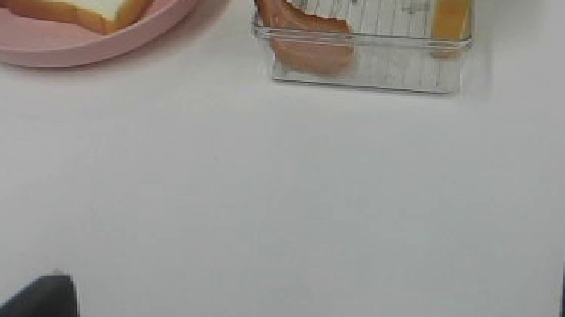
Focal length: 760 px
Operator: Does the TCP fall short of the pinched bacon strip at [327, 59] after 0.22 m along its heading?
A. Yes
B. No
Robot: A
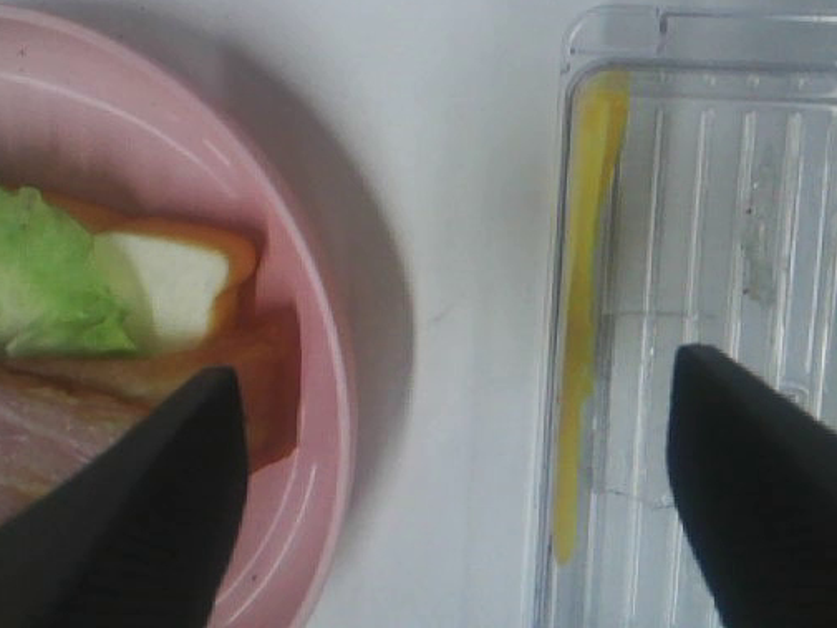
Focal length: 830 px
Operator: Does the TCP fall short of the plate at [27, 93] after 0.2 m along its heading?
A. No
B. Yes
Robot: A
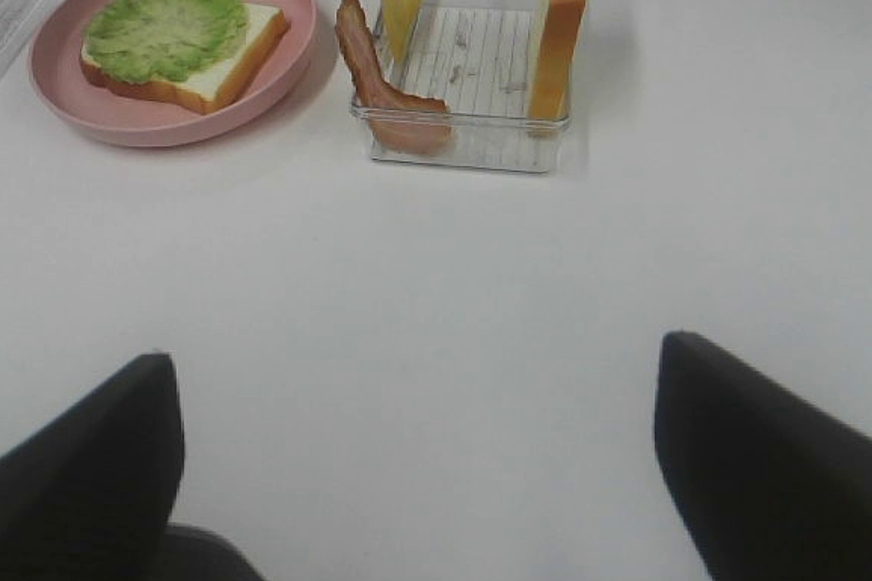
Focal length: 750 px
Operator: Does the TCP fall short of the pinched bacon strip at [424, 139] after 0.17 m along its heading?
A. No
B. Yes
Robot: B
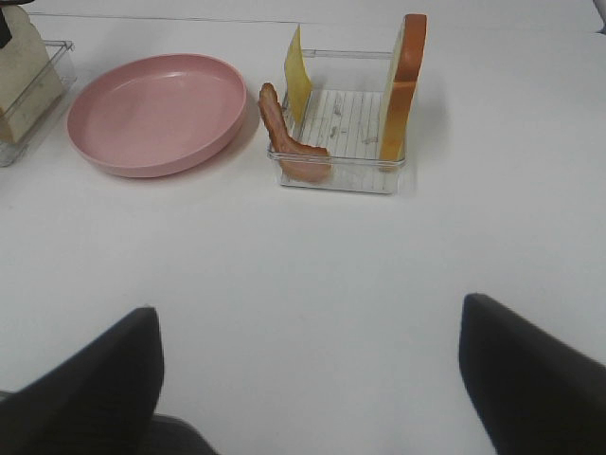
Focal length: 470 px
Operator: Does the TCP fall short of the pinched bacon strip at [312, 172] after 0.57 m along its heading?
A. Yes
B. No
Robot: B
